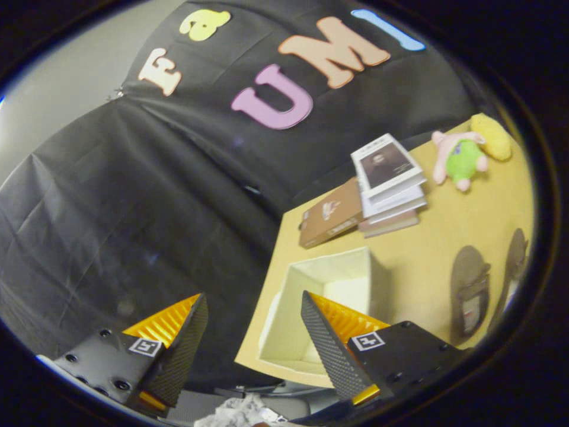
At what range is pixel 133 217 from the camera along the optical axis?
22.97 inches

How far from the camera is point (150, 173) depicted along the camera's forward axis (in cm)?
68.8

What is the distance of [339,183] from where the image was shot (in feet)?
3.191

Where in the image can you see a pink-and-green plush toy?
[457,158]

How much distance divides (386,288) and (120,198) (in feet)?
3.058

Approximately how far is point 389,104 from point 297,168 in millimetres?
589

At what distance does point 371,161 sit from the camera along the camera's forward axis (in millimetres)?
582

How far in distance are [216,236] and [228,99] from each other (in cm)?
73.0

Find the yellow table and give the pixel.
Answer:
(422, 261)

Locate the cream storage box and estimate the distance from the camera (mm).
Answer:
(339,270), 417 mm

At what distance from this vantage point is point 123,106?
2.078 ft

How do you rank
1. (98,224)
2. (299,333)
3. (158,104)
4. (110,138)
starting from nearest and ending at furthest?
(299,333) → (98,224) → (110,138) → (158,104)

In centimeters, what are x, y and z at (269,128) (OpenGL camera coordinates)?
(-5.4, 45.0, -82.3)

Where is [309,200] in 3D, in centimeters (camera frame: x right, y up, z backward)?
(14.0, 8.6, -108.7)

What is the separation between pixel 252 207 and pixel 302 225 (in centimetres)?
34.9

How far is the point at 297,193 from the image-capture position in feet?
3.578

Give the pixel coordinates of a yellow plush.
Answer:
[492, 137]

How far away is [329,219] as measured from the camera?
0.628 meters

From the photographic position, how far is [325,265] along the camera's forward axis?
0.407 m

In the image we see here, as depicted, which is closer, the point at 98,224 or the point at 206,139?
the point at 98,224

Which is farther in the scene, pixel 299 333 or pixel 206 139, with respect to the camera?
pixel 206 139
